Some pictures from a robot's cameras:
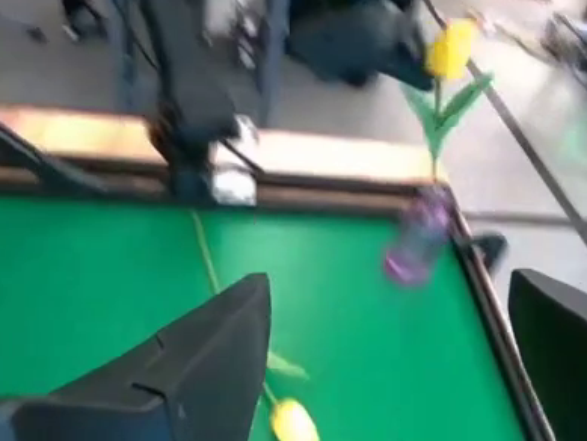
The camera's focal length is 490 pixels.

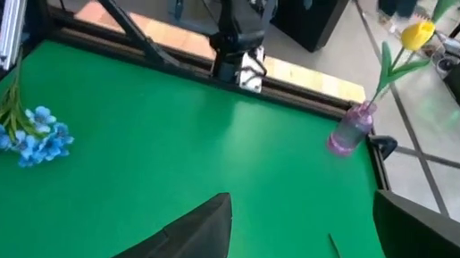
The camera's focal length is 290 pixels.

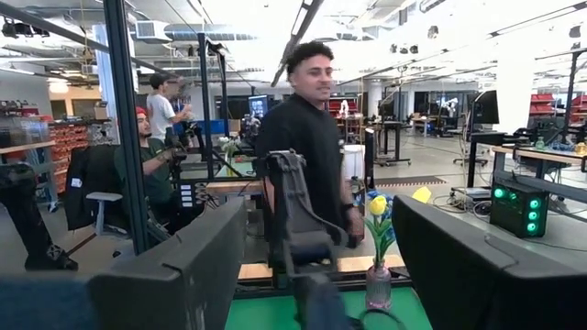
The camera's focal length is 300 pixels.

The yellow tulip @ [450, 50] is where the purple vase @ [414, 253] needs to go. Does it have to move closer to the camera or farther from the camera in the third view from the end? closer
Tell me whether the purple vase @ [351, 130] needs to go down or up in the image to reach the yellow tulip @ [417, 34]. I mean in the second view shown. up
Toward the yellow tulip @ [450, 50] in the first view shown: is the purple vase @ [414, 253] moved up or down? up
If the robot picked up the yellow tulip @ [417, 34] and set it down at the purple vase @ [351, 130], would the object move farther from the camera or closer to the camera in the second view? farther
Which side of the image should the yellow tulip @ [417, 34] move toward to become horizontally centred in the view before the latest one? left
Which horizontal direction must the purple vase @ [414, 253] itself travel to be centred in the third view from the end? left
